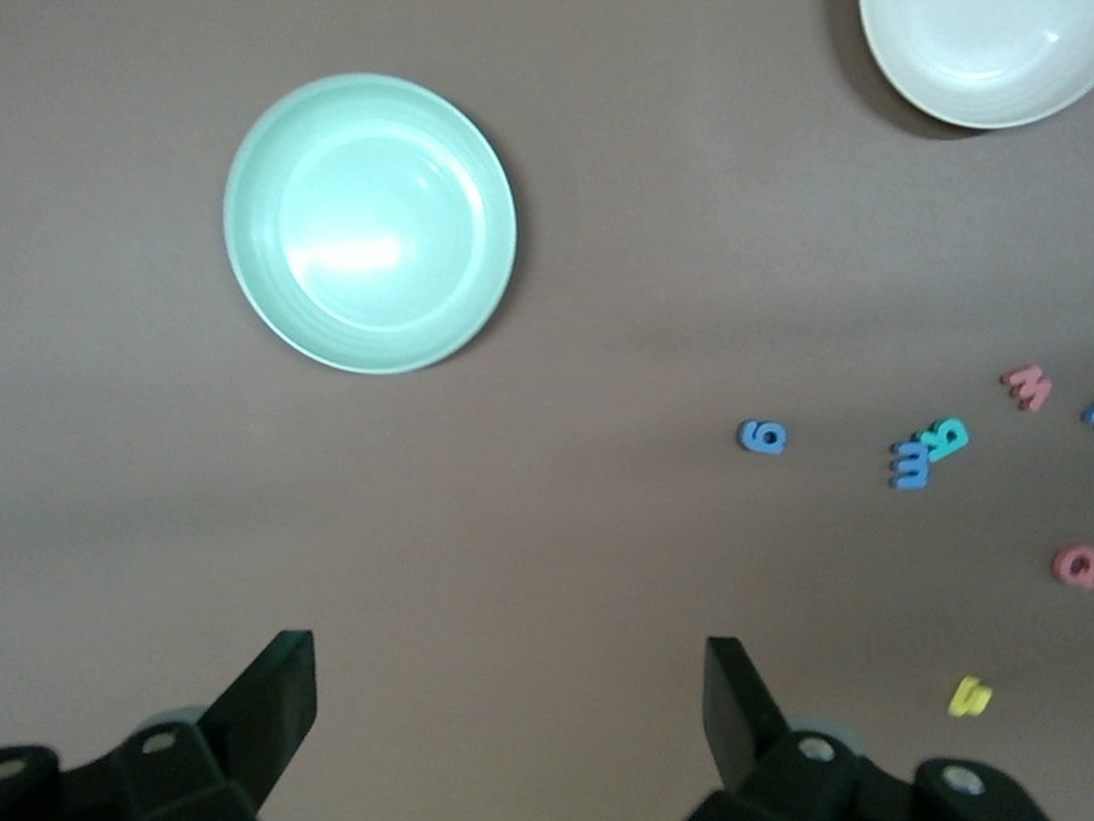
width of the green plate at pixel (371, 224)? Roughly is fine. 20 cm
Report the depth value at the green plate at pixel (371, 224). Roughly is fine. 48 cm
